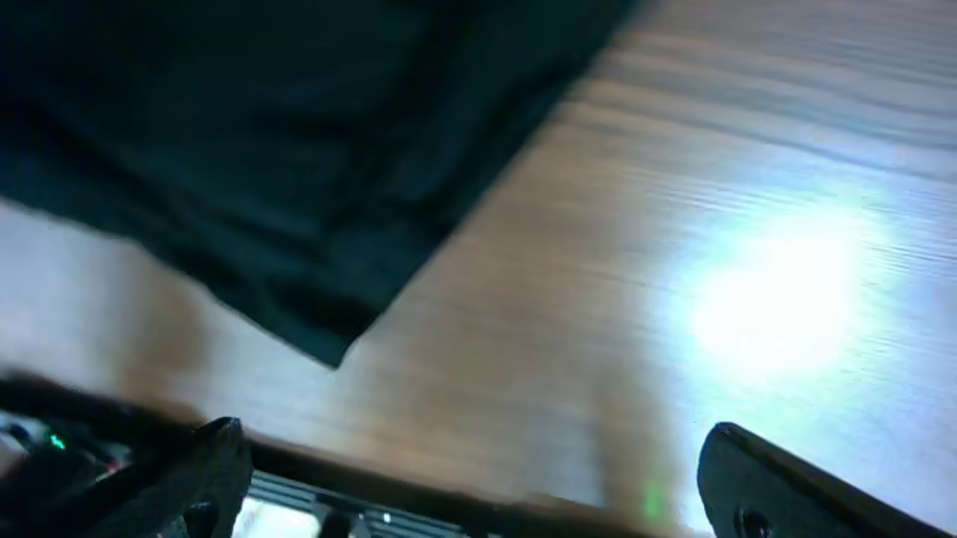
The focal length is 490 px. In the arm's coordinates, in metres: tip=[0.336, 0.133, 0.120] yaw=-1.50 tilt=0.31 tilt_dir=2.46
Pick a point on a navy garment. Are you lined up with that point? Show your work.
Navy garment: pixel (277, 136)
Spot straight below the gripper: (544, 163)
Error right in the image ≈ -0.120 m
Error up in the image ≈ 0.001 m
Image right, in the arm's axes = (cos(yaw), sin(yaw)) = (cos(-1.50), sin(-1.50)) = (0.071, -0.997)
Image up, in the arm's axes = (-sin(yaw), cos(yaw)) = (0.997, 0.071)
Move = error right × image right + error up × image up = -0.120 × (0.071, -0.997) + 0.001 × (0.997, 0.071) = (-0.008, 0.120) m
New position = tip + move = (0.336, 0.133) + (-0.008, 0.120) = (0.328, 0.253) m
Distance to move = √((-0.008)² + 0.120²) = 0.120 m
Lined up (within 0.02 m)? 0.120 ≥ 0.02, so no
